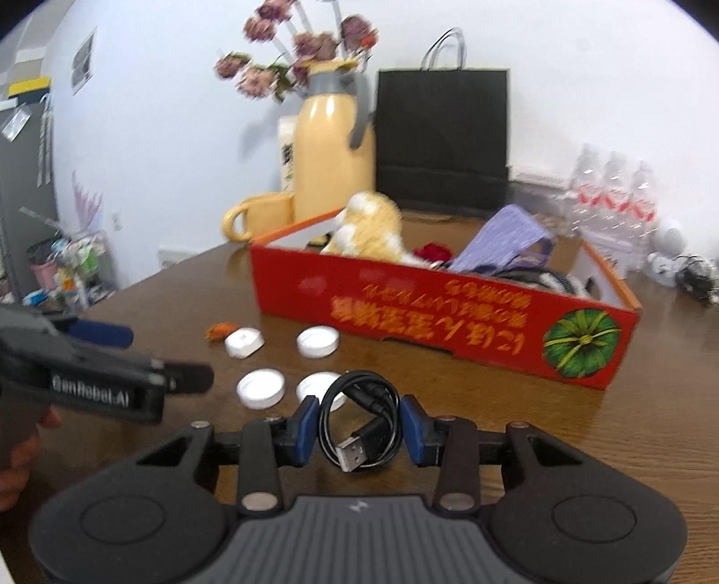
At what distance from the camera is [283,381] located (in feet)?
0.698

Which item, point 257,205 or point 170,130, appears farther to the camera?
point 170,130

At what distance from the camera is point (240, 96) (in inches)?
31.64

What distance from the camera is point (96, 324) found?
193 mm

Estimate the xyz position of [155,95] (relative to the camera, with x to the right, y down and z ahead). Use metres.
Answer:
(-0.760, -0.767, 0.931)

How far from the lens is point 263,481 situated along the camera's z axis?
5.9 centimetres

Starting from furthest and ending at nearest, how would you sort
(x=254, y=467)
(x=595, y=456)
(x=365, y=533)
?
(x=595, y=456) > (x=254, y=467) > (x=365, y=533)

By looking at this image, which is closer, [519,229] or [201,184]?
[519,229]

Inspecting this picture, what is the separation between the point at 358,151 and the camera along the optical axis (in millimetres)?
497

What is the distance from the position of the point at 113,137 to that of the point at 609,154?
1801 mm

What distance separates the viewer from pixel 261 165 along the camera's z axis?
2.825 ft

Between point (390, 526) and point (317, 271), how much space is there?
0.236 metres

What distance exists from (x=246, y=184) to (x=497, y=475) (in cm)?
95.0

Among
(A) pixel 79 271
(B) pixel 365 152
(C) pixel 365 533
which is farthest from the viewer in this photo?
(A) pixel 79 271

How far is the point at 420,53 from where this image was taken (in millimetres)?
584

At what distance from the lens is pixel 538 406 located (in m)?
0.196

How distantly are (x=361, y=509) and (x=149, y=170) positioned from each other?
55.95 inches

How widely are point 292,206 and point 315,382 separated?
0.424m

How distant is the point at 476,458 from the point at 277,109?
2.998 feet

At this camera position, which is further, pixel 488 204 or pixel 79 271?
pixel 79 271

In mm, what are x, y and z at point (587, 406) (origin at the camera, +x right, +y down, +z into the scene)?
(166, 79, 191)

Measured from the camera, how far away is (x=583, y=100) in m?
0.478

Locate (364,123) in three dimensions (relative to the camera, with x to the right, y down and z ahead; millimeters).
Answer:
(6, -251, 454)
